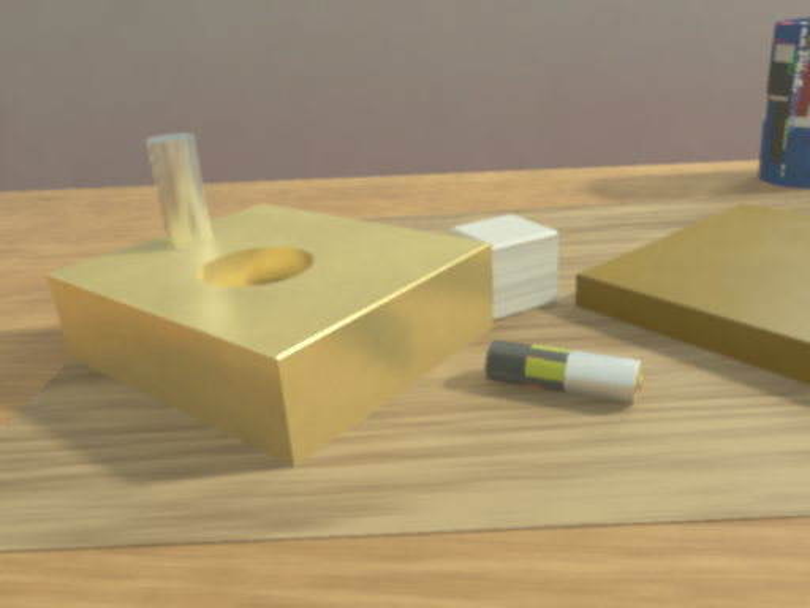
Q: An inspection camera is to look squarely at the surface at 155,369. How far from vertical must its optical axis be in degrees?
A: 90°
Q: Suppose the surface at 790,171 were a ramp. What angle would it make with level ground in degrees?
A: 87°
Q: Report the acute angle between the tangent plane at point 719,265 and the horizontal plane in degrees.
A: 0°
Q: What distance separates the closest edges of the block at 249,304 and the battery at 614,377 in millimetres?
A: 20 mm
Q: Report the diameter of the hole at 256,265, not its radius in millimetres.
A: 44 mm
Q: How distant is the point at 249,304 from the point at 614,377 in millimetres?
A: 121 mm
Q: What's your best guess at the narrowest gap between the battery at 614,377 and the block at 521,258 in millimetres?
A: 39 mm
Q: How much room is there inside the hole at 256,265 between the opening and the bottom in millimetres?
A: 14 mm
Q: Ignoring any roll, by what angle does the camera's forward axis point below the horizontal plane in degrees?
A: 23°
